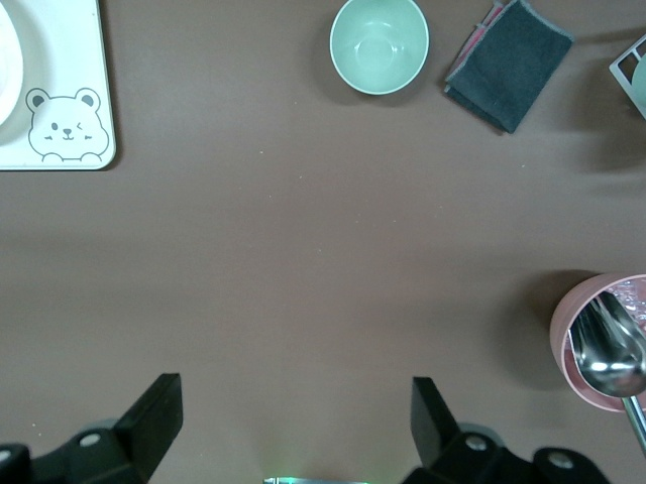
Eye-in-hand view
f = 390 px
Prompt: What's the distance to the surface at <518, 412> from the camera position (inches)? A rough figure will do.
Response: The depth is 25 in.

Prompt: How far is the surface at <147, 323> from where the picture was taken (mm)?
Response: Somewhere near 616 mm.

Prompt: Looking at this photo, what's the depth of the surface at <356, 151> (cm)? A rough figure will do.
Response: About 55 cm.

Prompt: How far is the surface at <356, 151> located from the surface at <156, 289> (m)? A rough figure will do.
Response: I get 0.37 m.

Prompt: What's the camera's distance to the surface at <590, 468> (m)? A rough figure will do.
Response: Around 0.09 m.

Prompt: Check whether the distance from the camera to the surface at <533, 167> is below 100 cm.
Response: Yep

